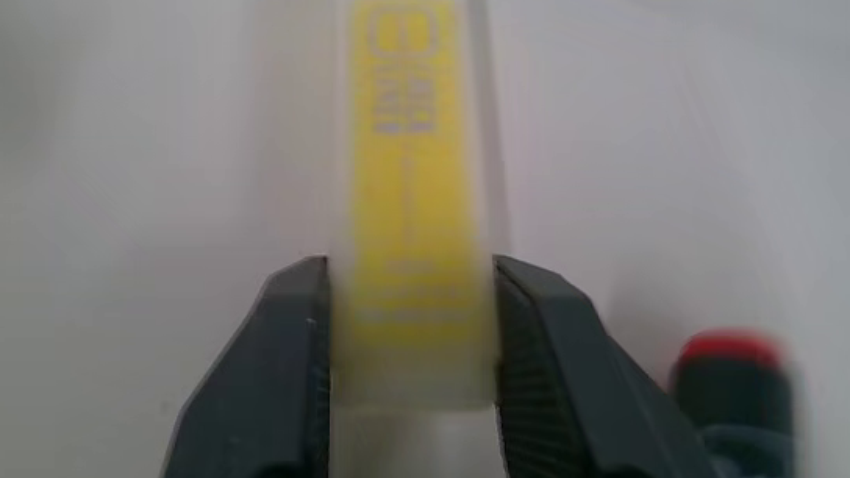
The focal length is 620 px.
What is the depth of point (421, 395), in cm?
8.1
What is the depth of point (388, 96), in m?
0.095
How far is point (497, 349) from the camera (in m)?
0.082
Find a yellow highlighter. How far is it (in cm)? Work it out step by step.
Location: (411, 267)
Endpoints: (339, 136), (476, 133)
Span in the image = √((476 − 339)² + (136 − 133)²) = 137 px
Actual span ≈ 2.0 cm
Depth = focal length × actual span / span in the image = 620 × 2.0 / 137 = 9.1 cm
